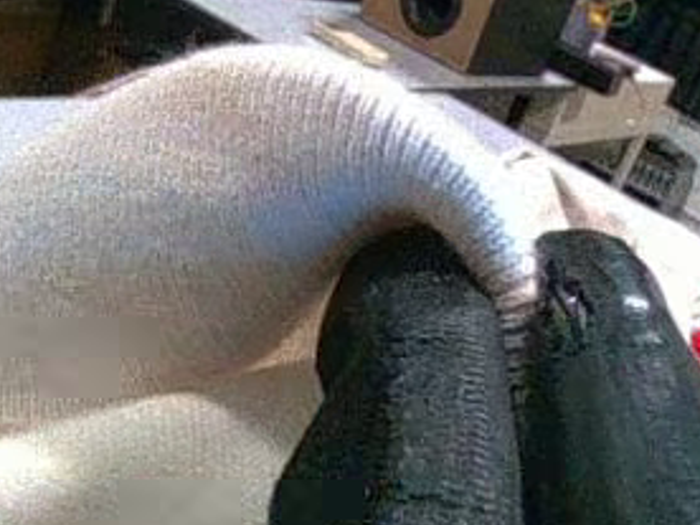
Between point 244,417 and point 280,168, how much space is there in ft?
0.093

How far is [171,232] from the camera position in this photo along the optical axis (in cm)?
9.2

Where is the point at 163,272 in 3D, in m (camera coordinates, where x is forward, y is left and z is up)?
(0.095, 0.017, -0.001)

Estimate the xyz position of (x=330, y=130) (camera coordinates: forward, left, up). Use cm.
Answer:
(8.3, 0.2, 1.1)

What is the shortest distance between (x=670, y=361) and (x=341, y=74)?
3.4cm

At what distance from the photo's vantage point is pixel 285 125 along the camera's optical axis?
0.276 feet

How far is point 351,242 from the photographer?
88 millimetres

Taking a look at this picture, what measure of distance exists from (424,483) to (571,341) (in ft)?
0.057

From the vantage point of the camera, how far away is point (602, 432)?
0.065 m

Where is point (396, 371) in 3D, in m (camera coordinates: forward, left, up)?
(0.069, -0.003, -0.007)

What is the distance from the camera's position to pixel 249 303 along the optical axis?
0.096m

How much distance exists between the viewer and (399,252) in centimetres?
8.3

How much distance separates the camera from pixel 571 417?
0.067 m

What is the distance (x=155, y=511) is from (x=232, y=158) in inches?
1.41

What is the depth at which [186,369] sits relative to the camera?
0.102 meters

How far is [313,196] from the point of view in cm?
8.6
